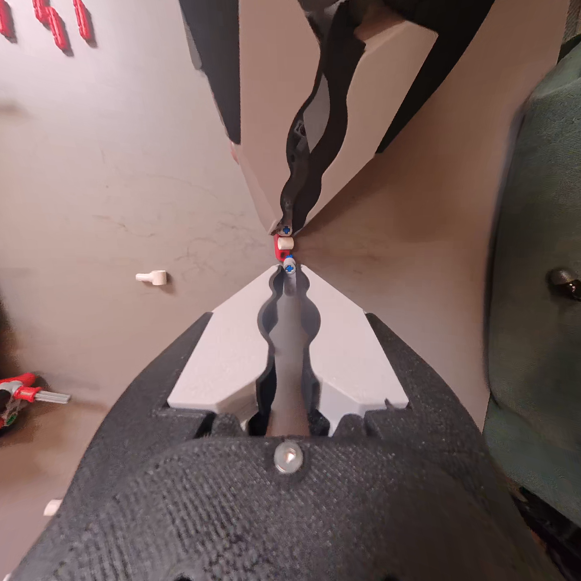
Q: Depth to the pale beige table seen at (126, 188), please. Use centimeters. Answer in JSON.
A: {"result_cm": 13.9}
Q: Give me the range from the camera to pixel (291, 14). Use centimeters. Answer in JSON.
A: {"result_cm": 6.6}
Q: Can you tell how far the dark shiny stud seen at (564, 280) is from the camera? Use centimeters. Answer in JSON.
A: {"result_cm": 16.2}
